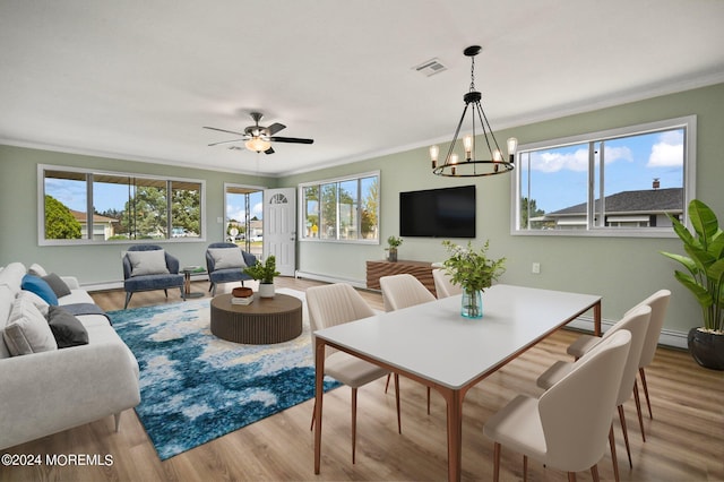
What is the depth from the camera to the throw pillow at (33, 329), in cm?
176.1
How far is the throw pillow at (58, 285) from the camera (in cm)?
381.6
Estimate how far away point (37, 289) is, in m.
3.07
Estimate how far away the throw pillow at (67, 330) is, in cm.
204.3
